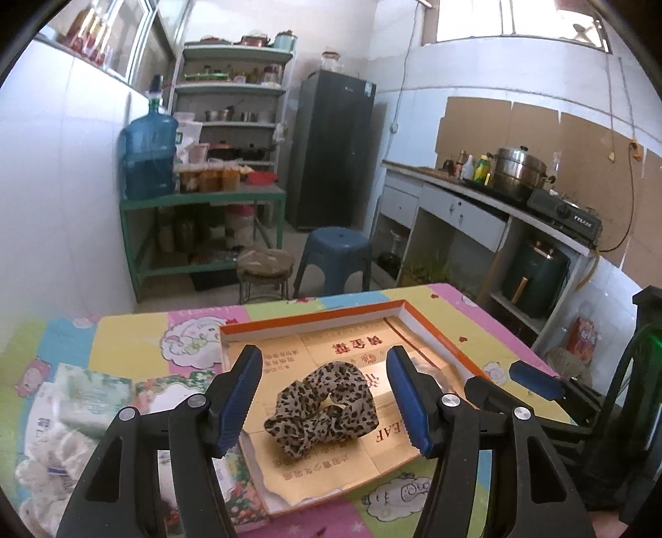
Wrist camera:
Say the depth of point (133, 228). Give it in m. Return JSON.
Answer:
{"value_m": 1.05}
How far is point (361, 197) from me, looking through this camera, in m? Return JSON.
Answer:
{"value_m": 2.45}
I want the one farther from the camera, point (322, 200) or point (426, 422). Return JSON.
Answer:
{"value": "point (322, 200)"}
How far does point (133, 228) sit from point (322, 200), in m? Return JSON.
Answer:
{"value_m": 1.62}
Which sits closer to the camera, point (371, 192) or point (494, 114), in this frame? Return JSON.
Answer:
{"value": "point (494, 114)"}
